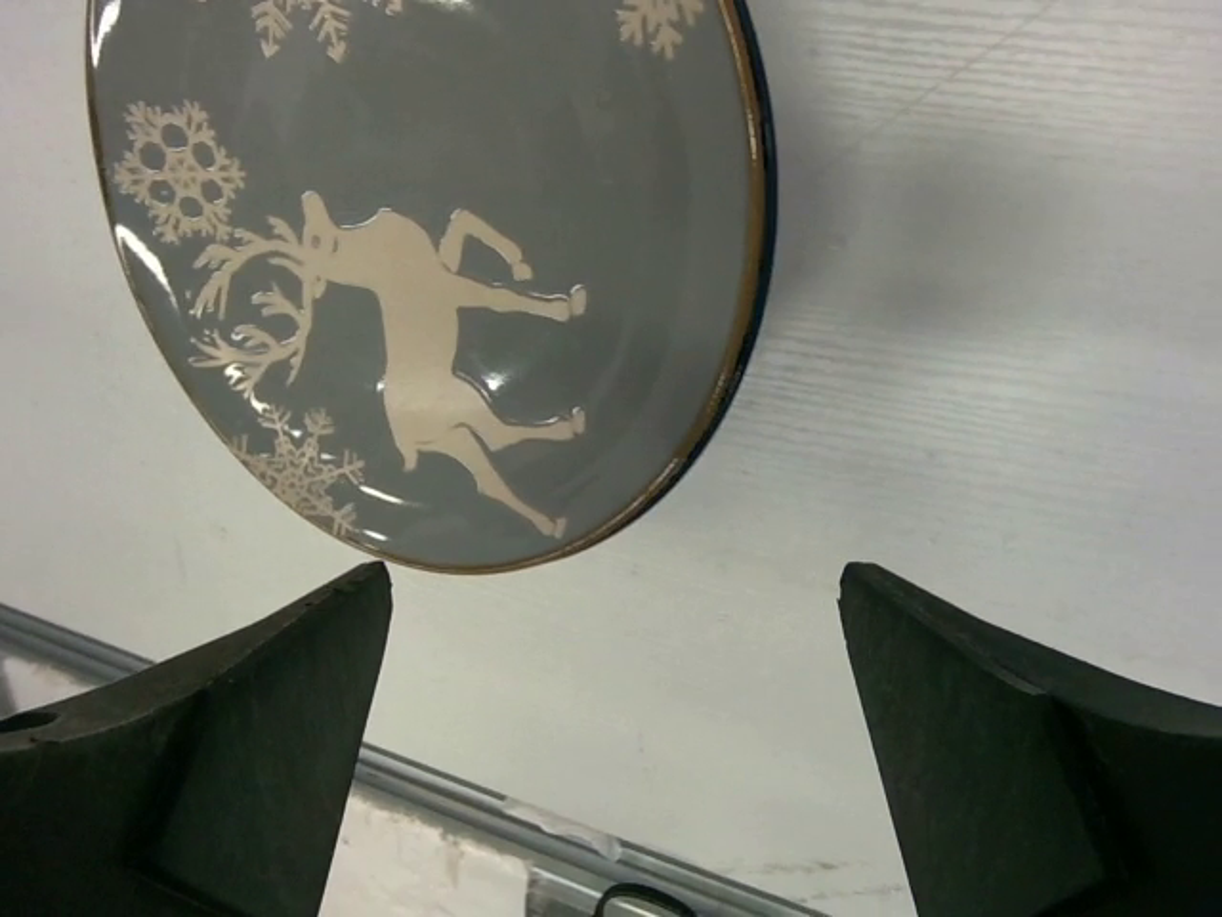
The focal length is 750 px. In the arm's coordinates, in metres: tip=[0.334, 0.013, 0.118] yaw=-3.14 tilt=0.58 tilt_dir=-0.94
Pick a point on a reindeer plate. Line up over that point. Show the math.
Reindeer plate: pixel (421, 249)
Where the gripper would land: (685, 479)
Gap right in the picture ≈ -0.087 m
Gap up in the picture ≈ 0.053 m
Picture right, in the arm's axes = (cos(yaw), sin(yaw)) = (cos(-3.14), sin(-3.14)) = (-1.000, -0.002)
Picture up, in the arm's axes = (-sin(yaw), cos(yaw)) = (0.002, -1.000)
Move = gap right × picture right + gap up × picture up = -0.087 × (-1.000, -0.002) + 0.053 × (0.002, -1.000) = (0.087, -0.053) m
Target = tip + move = (0.334, 0.013) + (0.087, -0.053) = (0.421, -0.040) m
Distance to move = √(0.087² + (-0.053)²) = 0.102 m
Lined up already (within 0.02 m)? 0.102 ≥ 0.02, so no
